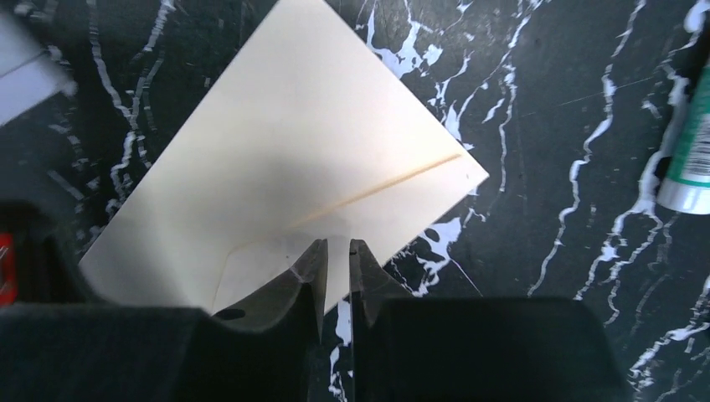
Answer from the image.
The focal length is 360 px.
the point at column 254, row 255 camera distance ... 180 mm
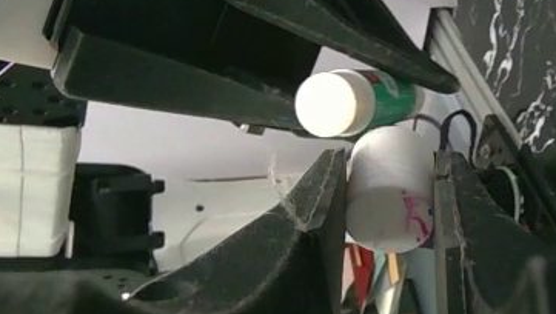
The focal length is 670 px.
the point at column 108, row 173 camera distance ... 574 mm
